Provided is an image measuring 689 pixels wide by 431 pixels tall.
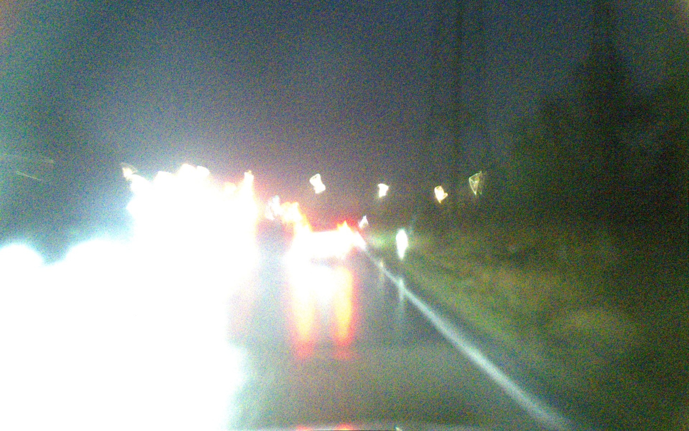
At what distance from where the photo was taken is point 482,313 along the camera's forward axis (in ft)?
31.1

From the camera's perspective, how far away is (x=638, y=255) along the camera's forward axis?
44.7 ft

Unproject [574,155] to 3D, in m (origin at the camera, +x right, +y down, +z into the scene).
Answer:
(7.39, -1.78, 19.11)

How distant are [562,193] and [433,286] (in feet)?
23.6

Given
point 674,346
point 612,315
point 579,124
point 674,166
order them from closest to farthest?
1. point 674,346
2. point 612,315
3. point 674,166
4. point 579,124

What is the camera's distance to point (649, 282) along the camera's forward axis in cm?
1161

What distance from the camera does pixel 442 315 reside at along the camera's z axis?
29.4 feet

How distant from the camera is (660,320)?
842 cm

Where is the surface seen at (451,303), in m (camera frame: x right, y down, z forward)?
(1.86, 1.61, 10.67)

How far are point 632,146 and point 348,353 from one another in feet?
44.1

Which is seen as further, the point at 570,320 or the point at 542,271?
the point at 542,271

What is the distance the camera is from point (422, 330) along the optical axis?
25.2 ft

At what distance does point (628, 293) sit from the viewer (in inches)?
469

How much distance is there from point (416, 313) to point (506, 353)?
2.20m

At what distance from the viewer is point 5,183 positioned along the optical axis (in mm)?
30266

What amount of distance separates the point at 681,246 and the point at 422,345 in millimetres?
7766

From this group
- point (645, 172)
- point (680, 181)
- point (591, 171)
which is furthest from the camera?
point (591, 171)

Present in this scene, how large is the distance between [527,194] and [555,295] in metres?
11.0

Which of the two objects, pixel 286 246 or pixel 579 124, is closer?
pixel 286 246

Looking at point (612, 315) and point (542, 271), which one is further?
point (542, 271)

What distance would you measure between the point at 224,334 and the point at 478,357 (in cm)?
326

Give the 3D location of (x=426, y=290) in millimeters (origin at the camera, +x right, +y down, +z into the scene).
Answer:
(1746, 1712, 13314)

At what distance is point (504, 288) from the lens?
13.1 metres
